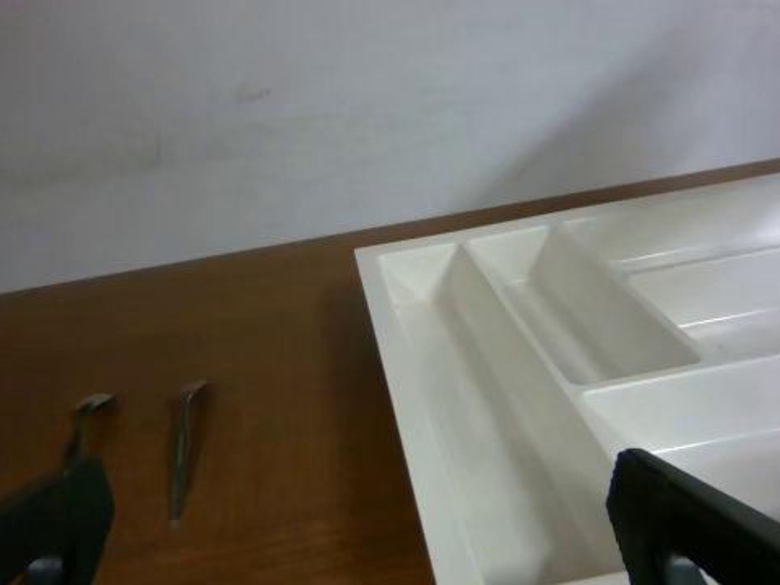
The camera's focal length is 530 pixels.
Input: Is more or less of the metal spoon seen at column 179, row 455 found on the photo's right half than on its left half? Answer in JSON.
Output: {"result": "less"}
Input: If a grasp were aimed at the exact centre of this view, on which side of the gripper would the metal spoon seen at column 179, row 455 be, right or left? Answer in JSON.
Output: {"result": "left"}
